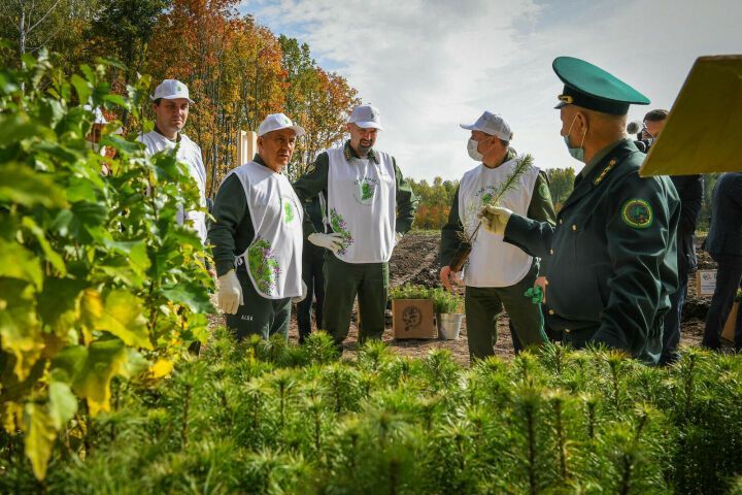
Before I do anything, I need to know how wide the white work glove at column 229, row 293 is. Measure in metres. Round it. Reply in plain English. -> Best guess: 0.1 m.
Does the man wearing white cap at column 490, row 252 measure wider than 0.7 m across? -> No
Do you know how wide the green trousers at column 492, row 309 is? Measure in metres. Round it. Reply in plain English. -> It's about 0.4 m across.
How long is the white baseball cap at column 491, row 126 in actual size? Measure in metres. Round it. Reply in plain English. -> 0.3 m or so.
